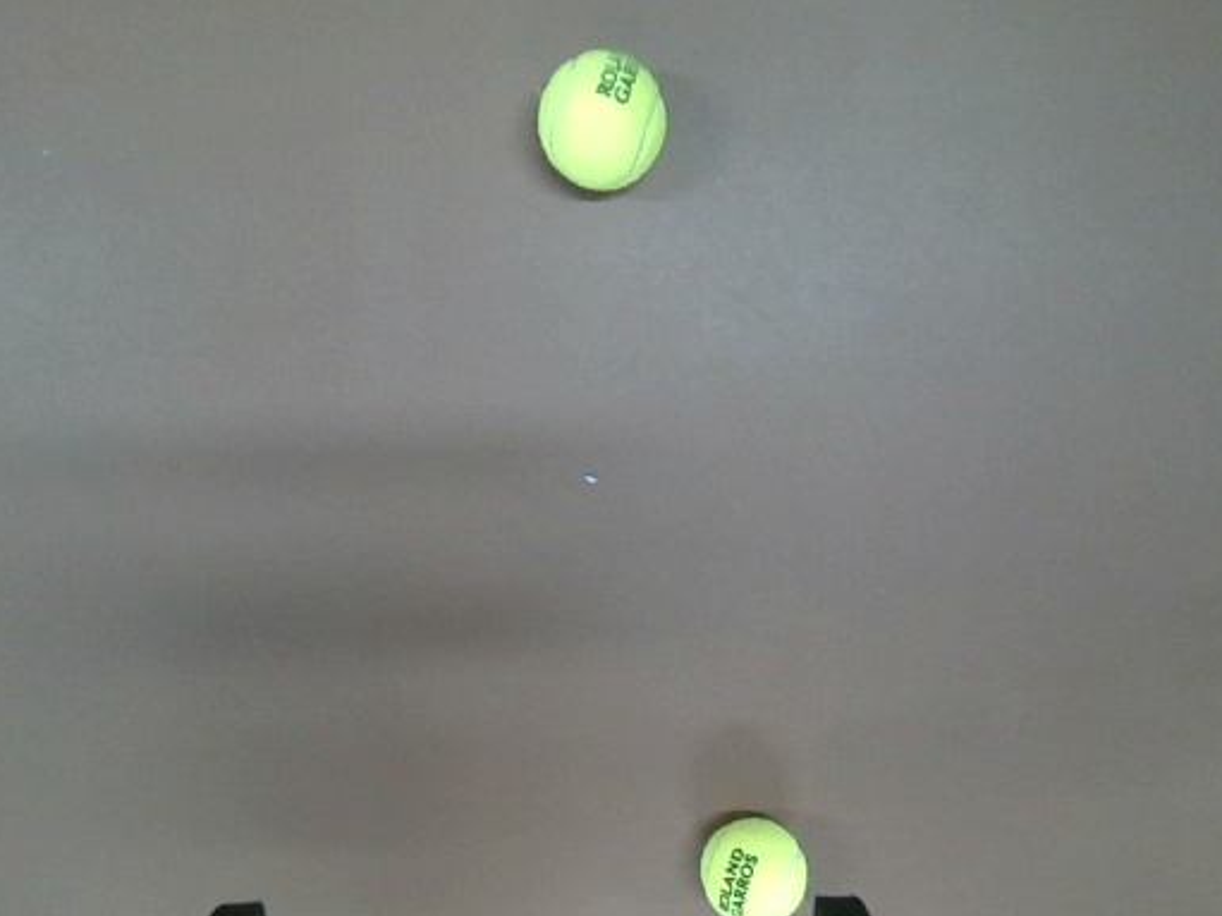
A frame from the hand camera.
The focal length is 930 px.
Tell me how wide the tennis ball seen at 601,104 is. (Unit: meters) Answer: 0.066
Tell me the distance from the viewpoint to the tennis ball seen at 601,104. (Unit: meters) Answer: 0.467
